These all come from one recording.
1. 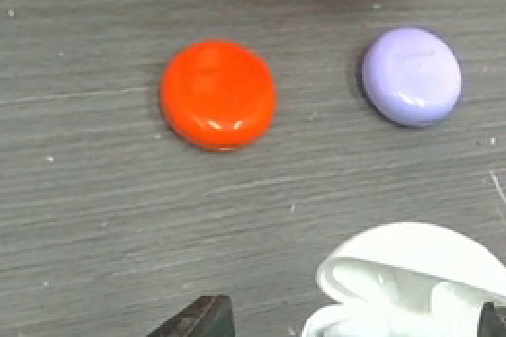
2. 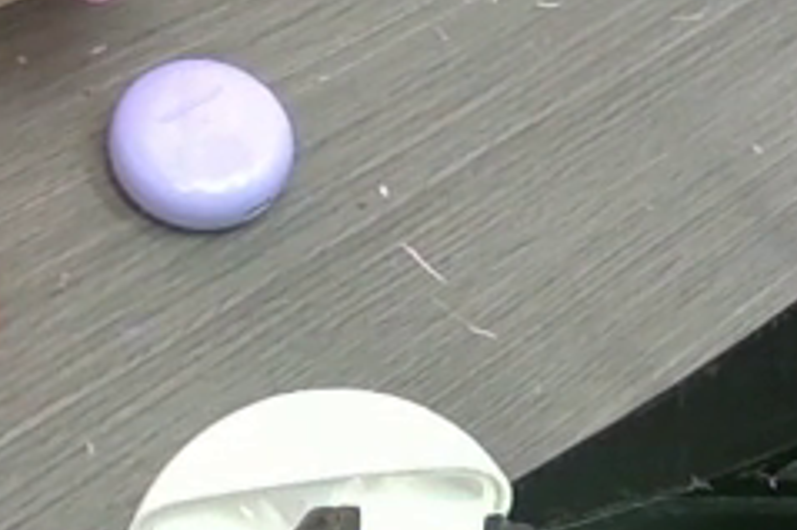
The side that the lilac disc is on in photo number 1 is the right.
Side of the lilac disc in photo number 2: left.
